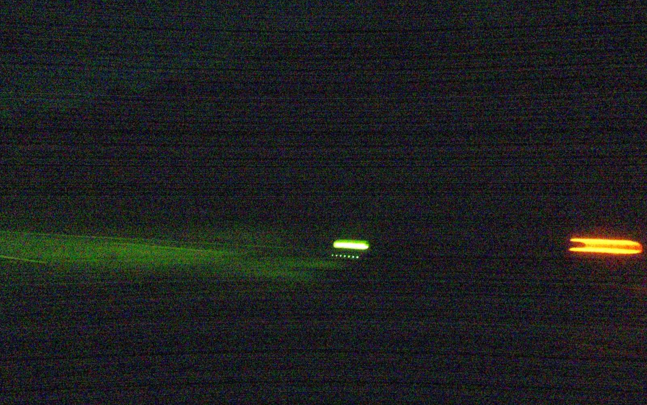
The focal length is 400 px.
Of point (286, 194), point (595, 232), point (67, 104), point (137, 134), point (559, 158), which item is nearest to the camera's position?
point (595, 232)

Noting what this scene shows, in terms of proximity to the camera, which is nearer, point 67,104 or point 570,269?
point 570,269

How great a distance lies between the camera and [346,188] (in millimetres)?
21146

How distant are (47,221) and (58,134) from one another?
22120 millimetres

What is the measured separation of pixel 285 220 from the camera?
56.2 feet

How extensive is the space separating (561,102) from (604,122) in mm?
2412

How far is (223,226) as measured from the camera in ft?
57.8

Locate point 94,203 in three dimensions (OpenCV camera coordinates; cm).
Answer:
(-1595, 8, 2728)

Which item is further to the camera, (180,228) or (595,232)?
(180,228)

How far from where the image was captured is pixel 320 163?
22.8 meters

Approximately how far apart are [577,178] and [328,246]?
34.7 feet

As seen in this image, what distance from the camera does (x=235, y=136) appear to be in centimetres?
2787

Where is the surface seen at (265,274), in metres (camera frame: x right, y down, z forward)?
(-1.27, 1.50, 8.62)

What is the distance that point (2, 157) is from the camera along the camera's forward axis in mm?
44026

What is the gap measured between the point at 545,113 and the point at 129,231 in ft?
69.6

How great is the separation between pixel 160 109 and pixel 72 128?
16948 mm

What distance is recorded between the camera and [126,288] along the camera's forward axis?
282 inches

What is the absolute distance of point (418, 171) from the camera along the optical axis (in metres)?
18.9

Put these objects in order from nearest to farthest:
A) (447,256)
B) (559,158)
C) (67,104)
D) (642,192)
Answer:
(447,256)
(642,192)
(559,158)
(67,104)

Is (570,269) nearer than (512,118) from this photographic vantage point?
Yes

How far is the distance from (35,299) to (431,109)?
16954 millimetres

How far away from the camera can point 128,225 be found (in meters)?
20.8

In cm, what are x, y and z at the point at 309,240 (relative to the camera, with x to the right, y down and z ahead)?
(-53, 140, 1523)
